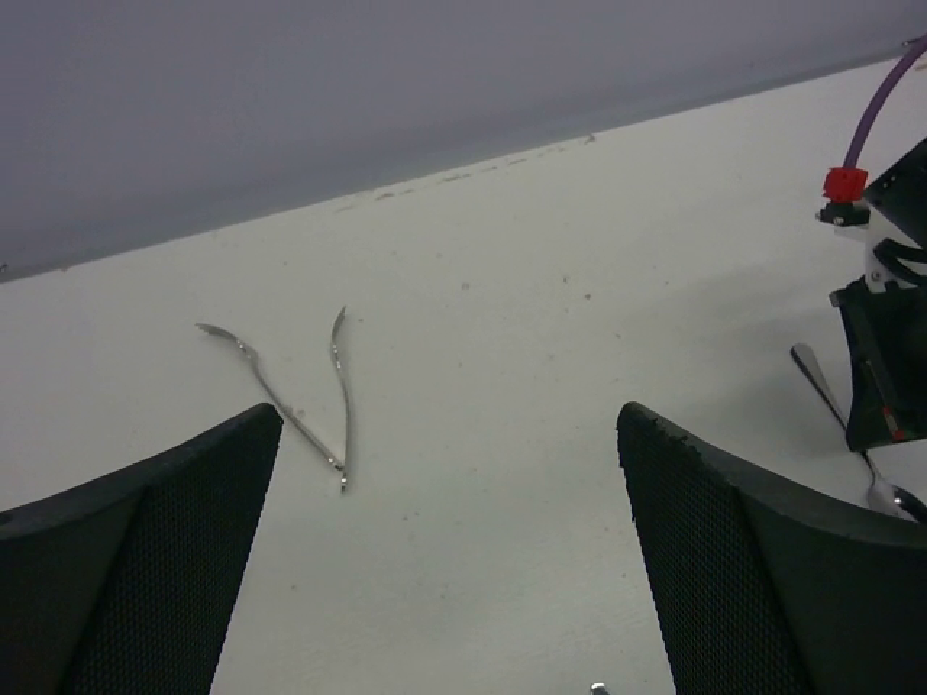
Operator: Need to know: does aligning with the spoon at pixel (887, 498) require a leftward move of the jaws?
Robot: no
Operator: Compute the distance along the gripper's forward axis from the finger tips to the spoon at pixel (887, 498). A rough figure will do.
Robot: ~96 millimetres
